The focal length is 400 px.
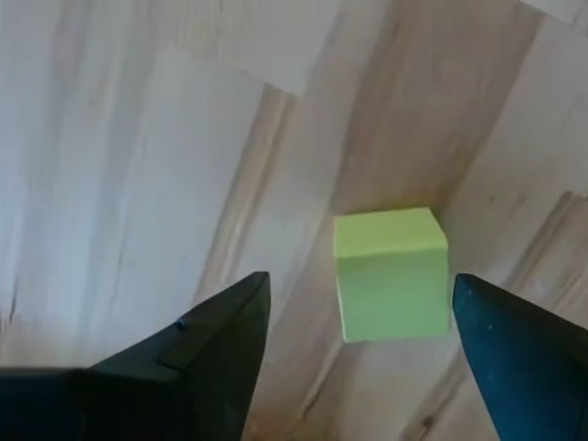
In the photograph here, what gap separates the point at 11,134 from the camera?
13.3cm

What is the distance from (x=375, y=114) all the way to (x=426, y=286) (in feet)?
0.173

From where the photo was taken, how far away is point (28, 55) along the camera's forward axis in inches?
4.86

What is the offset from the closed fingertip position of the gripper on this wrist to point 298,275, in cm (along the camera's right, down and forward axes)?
(-1.9, -0.1, 3.2)

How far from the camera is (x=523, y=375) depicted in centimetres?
7.2

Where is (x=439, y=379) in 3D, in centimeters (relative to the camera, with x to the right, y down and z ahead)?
(5.7, 6.2, 15.0)

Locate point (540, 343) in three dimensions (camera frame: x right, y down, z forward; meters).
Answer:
(0.044, 0.022, 0.067)

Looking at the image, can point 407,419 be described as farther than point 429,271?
Yes

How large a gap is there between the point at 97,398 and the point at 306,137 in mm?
97

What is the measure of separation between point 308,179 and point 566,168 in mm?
82

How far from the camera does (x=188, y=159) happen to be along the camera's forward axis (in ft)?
0.423

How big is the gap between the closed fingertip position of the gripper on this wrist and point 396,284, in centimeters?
0.8

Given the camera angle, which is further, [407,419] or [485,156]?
[407,419]

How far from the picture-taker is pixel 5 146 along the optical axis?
5.28 inches

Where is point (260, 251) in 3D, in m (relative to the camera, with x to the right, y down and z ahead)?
(-0.011, 0.011, 0.138)

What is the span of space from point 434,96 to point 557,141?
0.042 m

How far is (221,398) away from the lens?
70 mm

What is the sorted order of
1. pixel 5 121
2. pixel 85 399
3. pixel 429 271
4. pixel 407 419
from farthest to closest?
pixel 407 419 > pixel 5 121 > pixel 429 271 > pixel 85 399

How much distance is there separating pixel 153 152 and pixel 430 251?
0.090 metres

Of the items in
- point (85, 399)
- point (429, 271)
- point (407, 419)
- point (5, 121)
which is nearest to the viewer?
point (85, 399)

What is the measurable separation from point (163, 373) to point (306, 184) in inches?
3.16

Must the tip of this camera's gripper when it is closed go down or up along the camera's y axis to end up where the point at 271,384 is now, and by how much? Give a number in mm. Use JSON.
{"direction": "down", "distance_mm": 45}

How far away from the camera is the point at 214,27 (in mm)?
115

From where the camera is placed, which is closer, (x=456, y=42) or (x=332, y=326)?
(x=456, y=42)

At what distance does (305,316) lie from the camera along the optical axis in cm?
14.5

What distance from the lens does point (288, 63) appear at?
0.116 meters

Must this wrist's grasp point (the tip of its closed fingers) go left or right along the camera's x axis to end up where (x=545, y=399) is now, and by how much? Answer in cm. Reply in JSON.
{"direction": "right", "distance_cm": 2.4}
